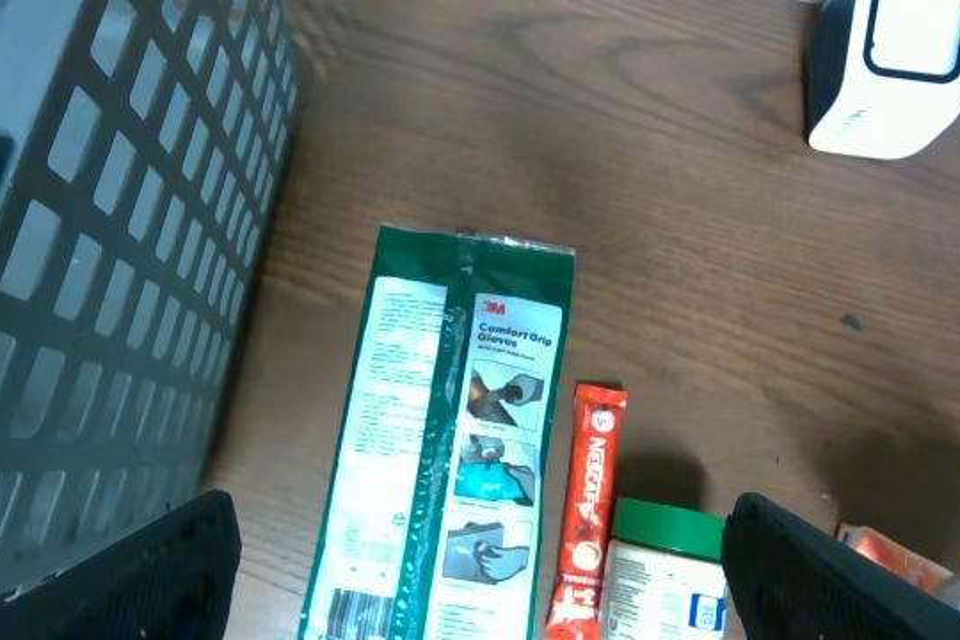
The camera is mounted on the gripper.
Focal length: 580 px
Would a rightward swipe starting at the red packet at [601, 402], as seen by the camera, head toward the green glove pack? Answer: no
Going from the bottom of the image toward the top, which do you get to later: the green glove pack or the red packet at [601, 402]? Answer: the red packet
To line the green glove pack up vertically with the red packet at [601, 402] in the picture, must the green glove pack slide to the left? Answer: no
